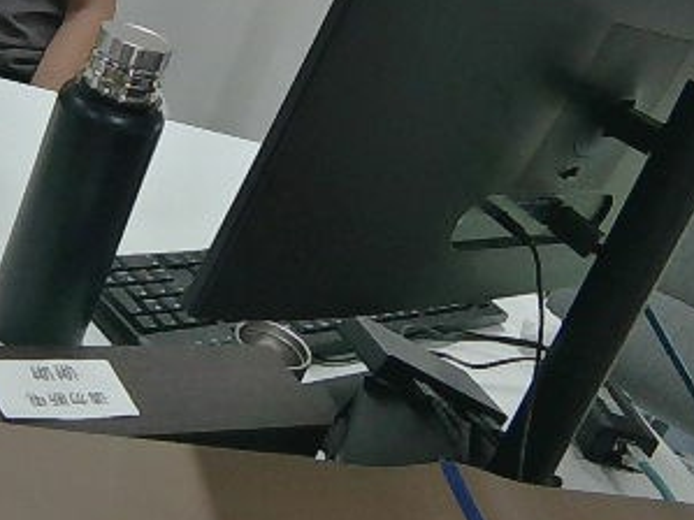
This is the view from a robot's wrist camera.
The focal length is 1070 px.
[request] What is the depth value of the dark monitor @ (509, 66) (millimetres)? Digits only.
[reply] 597
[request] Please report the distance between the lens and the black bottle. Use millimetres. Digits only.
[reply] 664
